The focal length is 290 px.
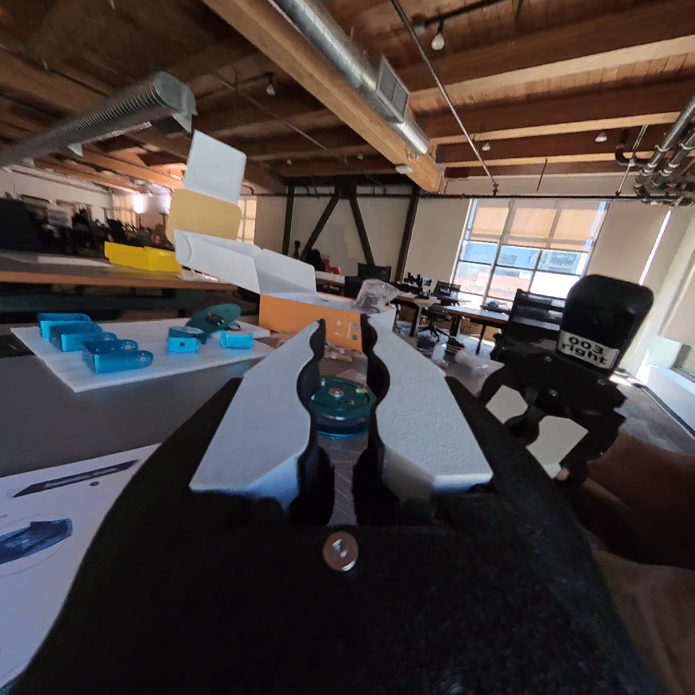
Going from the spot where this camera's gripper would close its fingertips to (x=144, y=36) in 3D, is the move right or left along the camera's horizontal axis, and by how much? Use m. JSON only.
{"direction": "left", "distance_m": 2.709}

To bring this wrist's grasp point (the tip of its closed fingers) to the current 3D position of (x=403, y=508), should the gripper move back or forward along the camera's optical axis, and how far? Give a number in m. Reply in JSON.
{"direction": "back", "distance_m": 0.093}

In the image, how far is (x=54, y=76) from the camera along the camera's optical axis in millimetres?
4780

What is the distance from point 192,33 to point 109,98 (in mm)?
1619

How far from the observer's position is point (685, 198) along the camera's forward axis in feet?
14.03

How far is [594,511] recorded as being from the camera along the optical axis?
28.5 cm

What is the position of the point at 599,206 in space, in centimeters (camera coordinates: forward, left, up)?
(492.5, -425.8, 238.1)

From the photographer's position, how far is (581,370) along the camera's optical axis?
0.801ft

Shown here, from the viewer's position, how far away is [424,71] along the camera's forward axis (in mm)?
3499

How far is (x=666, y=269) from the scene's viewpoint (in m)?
4.53

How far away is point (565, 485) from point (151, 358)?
49.6 centimetres

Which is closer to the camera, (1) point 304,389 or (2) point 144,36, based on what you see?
(1) point 304,389

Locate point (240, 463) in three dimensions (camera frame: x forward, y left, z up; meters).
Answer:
(0.068, 0.025, -0.027)

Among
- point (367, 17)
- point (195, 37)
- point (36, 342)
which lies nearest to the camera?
point (36, 342)

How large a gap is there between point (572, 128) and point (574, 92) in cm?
38.0

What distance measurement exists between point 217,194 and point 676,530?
163.2 centimetres

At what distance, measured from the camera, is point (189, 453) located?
7.0cm

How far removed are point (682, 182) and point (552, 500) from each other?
6781mm

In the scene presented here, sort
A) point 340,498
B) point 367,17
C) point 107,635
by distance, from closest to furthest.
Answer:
point 107,635
point 340,498
point 367,17

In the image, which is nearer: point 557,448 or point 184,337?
point 557,448

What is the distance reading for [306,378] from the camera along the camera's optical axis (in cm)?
9.7

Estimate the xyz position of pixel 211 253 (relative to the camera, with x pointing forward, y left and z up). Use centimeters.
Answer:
(76.2, 35.5, 24.6)

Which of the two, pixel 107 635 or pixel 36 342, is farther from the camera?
pixel 36 342

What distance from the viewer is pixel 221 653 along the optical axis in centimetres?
3.9

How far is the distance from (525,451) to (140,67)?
715.2 cm

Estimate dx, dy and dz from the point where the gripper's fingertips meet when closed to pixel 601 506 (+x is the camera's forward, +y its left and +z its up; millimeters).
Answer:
(132, -248, -170)

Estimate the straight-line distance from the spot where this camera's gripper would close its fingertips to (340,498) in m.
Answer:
0.16
